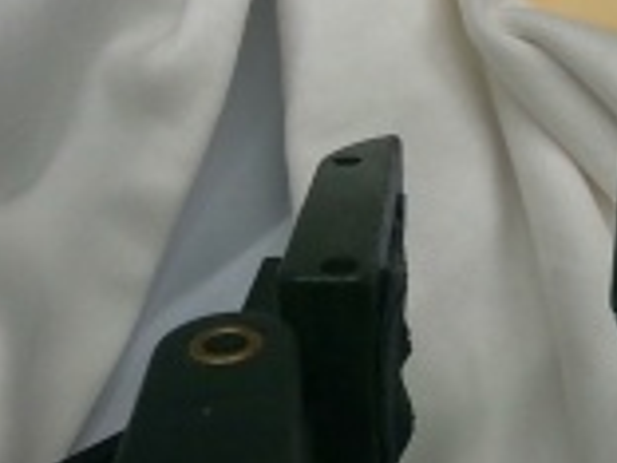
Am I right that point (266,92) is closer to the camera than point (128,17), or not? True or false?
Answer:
false
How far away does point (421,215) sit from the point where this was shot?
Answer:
Estimated at 143 mm.
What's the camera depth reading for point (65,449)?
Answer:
I'd estimate 144 mm.
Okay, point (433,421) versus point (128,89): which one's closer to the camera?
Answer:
point (433,421)
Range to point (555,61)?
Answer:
I'd say 133 mm.
